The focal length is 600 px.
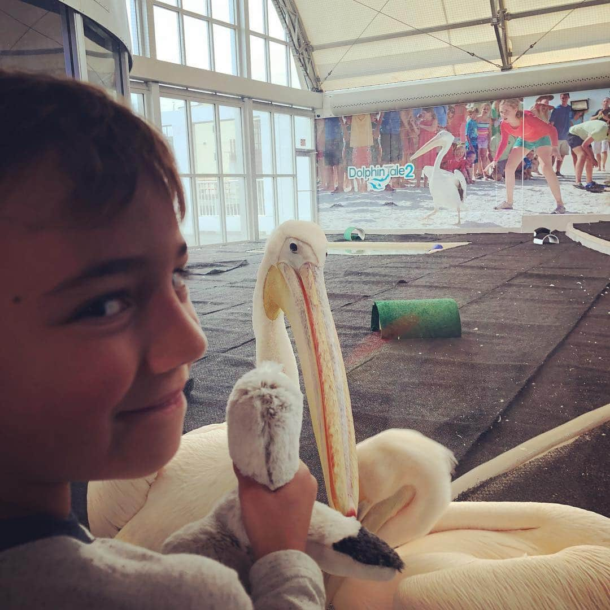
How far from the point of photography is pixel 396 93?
11.6 m

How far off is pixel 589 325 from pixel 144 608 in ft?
11.2

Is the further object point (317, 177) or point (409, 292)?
point (317, 177)

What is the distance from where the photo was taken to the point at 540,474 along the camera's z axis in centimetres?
152

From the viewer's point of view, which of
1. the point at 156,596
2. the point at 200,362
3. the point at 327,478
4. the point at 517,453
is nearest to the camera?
the point at 156,596

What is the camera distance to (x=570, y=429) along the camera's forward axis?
1836 millimetres

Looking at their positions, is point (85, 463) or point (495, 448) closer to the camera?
point (85, 463)

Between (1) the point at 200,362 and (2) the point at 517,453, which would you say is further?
(1) the point at 200,362

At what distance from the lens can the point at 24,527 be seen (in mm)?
408

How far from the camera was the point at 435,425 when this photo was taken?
1.98 m

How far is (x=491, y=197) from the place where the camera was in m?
11.8

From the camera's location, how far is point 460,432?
1900mm

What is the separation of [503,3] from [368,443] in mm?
11295

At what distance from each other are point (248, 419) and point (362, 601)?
507 mm

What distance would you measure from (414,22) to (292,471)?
11.9 metres

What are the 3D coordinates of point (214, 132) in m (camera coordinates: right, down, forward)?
(-1.60, -3.04, 10.50)

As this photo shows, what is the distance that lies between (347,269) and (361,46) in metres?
7.24

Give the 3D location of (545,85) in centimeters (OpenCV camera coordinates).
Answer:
(429, -392, 1062)

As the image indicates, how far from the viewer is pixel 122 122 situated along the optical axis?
0.43 m

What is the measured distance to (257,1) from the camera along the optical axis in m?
11.3

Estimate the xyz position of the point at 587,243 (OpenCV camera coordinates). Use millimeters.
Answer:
(3505, -768, 7414)

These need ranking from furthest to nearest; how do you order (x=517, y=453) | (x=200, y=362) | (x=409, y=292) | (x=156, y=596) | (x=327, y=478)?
(x=409, y=292), (x=200, y=362), (x=517, y=453), (x=327, y=478), (x=156, y=596)

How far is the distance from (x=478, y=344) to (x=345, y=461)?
7.39 ft
